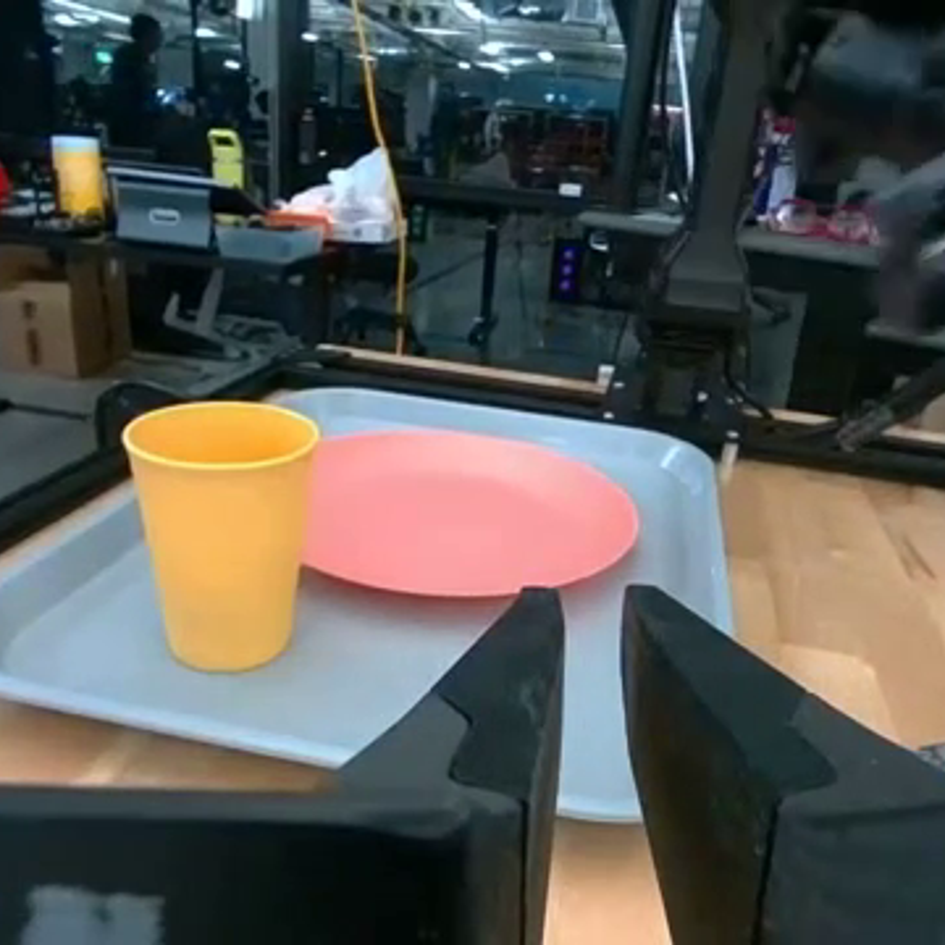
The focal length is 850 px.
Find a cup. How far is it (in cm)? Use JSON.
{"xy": [221, 526], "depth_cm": 35.2}
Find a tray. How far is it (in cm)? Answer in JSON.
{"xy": [56, 631], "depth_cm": 40.2}
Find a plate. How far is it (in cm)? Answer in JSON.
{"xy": [460, 507], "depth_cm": 56.3}
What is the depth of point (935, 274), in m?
0.267
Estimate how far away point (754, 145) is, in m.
0.638
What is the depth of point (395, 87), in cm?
340.4
